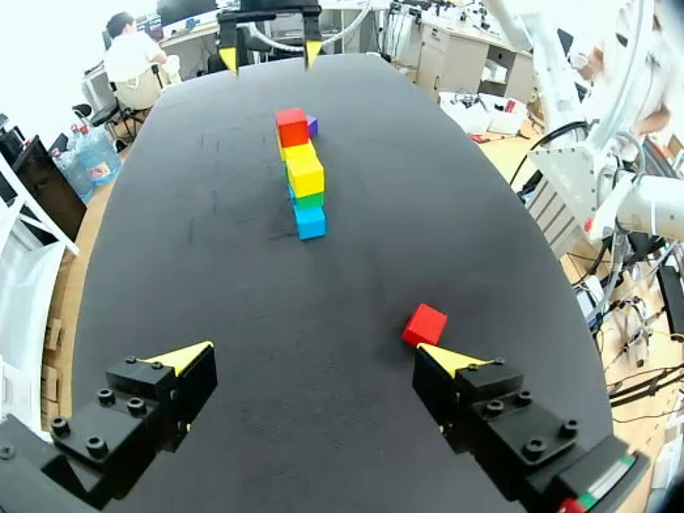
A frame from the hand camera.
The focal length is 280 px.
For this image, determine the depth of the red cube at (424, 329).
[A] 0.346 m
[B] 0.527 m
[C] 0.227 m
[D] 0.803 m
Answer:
C
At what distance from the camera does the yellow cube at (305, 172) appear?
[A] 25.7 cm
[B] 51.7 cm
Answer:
A
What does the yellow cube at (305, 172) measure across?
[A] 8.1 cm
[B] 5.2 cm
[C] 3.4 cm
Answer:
C
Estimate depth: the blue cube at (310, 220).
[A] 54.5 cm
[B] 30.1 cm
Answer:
B
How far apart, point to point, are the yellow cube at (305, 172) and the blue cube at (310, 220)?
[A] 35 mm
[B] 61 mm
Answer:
B
